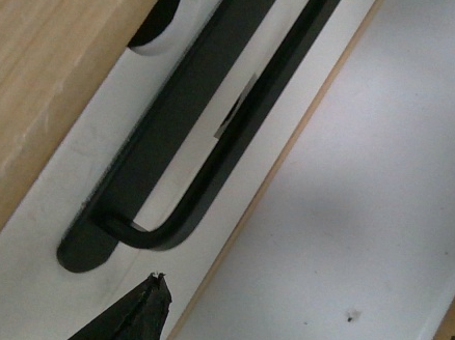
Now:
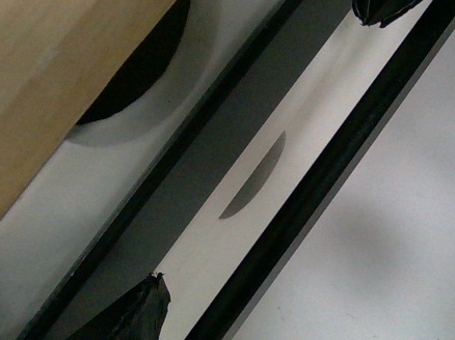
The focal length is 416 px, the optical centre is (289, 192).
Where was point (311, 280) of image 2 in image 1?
[296, 209]
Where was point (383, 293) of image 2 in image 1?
[354, 213]
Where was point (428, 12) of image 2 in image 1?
out of view
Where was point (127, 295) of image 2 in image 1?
on the gripper
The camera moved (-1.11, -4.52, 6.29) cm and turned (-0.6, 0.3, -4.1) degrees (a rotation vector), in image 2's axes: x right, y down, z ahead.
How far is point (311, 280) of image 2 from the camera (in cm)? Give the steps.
Match in image 1: (296, 209)
Lens distortion: small
Without the rotation = (296, 209) rotated by (0.6, -0.3, 4.1) degrees = (293, 205)
Disparity in y = 205 - 280 = -75 px
Pixels from centre = 205 - 192 = 13 px
Depth = (focal length · move down - pixels from centre · move ahead) / disparity = (416 · (-4.52) - 13 · 6.29) / (-75) = (-1880.32 - 81.77) / (-75) = -1962.09 / (-75) = 26.2 cm
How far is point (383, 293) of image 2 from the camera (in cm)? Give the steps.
Match in image 1: (354, 213)
Lens distortion: small
Without the rotation = (354, 213) rotated by (0.6, -0.3, 4.1) degrees = (350, 213)
Disparity in y = 213 - 293 = -80 px
Pixels from centre = 213 - 192 = 21 px
Depth = (focal length · move down - pixels from centre · move ahead) / disparity = (416 · (-4.52) - 21 · 6.29) / (-80) = (-1880.32 - 132.09) / (-80) = -2012.41 / (-80) = 25.2 cm
